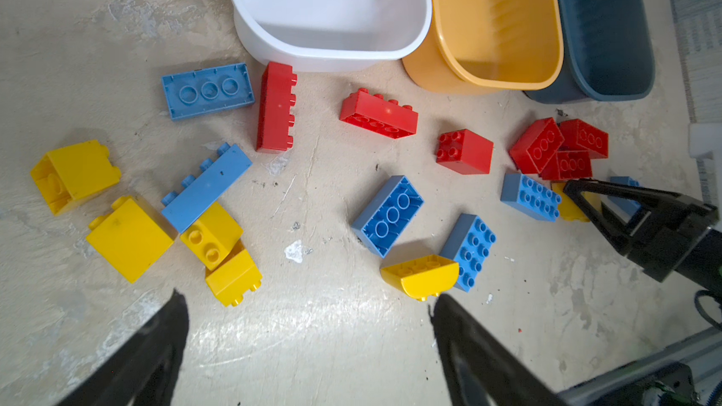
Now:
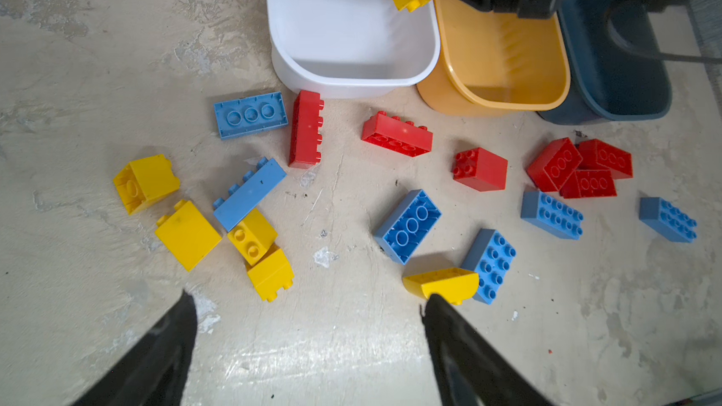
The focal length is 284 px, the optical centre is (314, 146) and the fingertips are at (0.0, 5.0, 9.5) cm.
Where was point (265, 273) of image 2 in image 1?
[227, 278]
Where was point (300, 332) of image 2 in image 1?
[269, 335]
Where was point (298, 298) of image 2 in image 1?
[267, 298]
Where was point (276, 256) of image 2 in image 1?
[240, 258]
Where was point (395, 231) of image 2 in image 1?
[374, 221]
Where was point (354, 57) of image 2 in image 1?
[333, 24]
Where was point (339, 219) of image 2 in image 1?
[313, 209]
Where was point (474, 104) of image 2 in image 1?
[464, 81]
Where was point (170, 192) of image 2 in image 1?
[108, 186]
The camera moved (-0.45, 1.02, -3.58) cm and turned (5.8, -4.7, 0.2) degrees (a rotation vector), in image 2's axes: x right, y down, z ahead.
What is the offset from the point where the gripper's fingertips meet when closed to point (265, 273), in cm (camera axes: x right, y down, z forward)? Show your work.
Match in image 1: (227, 278)
Lens distortion: small
With the camera's turn undone = (227, 278) rotated by (-5.8, 4.7, -0.2) degrees = (248, 312)
Shift in y = 312 - 273 = 39 px
Pixels from centre = 312 - 146 = 166 px
Depth = (focal length * move down - pixels from centre * move ahead) / shift = (284 * 1.02 - 166 * (-3.58)) / 39 = (289.68 - (-594.28)) / 39 = 883.96 / 39 = 22.7 cm
Right of the camera ≈ -3.9 cm
Down from the camera ≈ 9.5 cm
Offset = (right, down, depth) - fingertips = (-3.9, 9.5, 22.7) - (0.0, 5.0, 9.5) = (-3.9, 4.5, 13.2) cm
Would closing now pinch that exact spot? no
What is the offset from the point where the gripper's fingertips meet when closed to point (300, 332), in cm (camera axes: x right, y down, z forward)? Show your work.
Match in image 1: (269, 335)
Lens distortion: small
With the camera's turn undone = (269, 335) rotated by (-5.8, 4.7, -0.2) degrees = (291, 378)
Shift in y = 378 - 332 = 46 px
Pixels from centre = 378 - 146 = 232 px
Depth = (focal length * move down - pixels from centre * move ahead) / shift = (284 * 1.02 - 232 * (-3.58)) / 46 = (289.68 - (-830.56)) / 46 = 1120.24 / 46 = 24.4 cm
Right of the camera ≈ -1.2 cm
Down from the camera ≈ 15.1 cm
Offset = (right, down, depth) - fingertips = (-1.2, 15.1, 24.4) - (0.0, 5.0, 9.5) = (-1.2, 10.1, 14.9) cm
Would closing now pinch that exact spot? no
